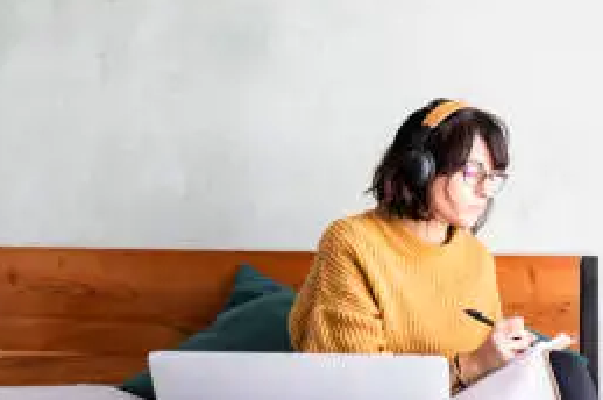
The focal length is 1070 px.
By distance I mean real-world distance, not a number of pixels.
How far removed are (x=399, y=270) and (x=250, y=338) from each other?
1.80 ft

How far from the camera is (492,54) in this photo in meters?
2.92

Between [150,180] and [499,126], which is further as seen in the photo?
[150,180]

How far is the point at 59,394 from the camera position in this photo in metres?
2.54

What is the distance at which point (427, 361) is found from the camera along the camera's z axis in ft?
4.26

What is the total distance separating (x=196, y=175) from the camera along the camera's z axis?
9.91 ft

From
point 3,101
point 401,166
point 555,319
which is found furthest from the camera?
point 3,101

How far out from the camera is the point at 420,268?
2.11 metres

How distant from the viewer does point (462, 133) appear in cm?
212

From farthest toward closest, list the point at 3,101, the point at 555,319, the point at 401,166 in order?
1. the point at 3,101
2. the point at 555,319
3. the point at 401,166

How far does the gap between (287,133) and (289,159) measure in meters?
0.07

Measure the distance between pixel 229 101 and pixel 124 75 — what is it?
313mm

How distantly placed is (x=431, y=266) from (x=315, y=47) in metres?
1.08

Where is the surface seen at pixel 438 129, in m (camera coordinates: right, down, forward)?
(0.28, -0.14, 2.14)

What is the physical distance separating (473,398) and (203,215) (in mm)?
1557

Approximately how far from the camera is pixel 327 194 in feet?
9.67

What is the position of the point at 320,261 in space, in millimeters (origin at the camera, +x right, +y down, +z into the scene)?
(38, 119, 2080)

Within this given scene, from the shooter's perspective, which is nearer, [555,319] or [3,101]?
[555,319]

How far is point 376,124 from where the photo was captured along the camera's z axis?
2.95 meters

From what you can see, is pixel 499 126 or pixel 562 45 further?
pixel 562 45

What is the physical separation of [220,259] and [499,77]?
0.90 meters

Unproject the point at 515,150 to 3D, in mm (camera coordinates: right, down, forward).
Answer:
(580, -136, 2862)

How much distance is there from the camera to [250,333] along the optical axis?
2515mm
